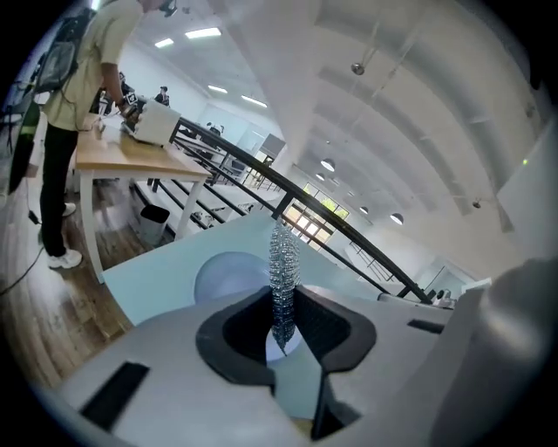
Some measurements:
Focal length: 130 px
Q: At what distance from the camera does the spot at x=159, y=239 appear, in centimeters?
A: It's roughly 93.9 centimeters from the lens.
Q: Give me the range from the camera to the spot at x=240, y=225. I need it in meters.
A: Looks like 0.528 meters.
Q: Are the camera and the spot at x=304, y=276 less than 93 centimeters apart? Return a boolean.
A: True
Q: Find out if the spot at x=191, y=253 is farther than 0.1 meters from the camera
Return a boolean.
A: True
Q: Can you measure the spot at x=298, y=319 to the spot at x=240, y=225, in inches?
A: About 18.7 inches, straight-line.
